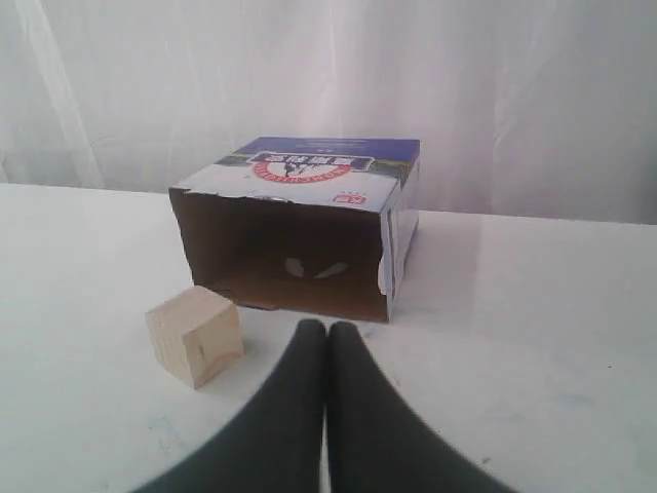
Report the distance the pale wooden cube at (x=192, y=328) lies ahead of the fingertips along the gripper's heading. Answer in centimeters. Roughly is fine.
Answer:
29
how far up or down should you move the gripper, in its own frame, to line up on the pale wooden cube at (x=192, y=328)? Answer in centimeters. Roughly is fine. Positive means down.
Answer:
17
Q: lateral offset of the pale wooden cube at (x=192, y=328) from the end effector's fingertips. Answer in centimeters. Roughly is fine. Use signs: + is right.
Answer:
-12
